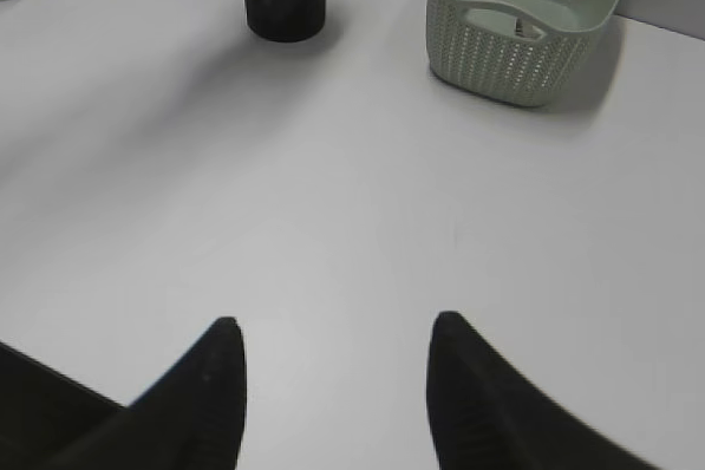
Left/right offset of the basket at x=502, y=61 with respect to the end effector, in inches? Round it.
Right 6 in.
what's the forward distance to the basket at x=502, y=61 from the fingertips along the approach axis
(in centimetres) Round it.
39 cm.
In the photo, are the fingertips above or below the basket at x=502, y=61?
Below.
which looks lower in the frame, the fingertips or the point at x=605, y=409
The point at x=605, y=409.
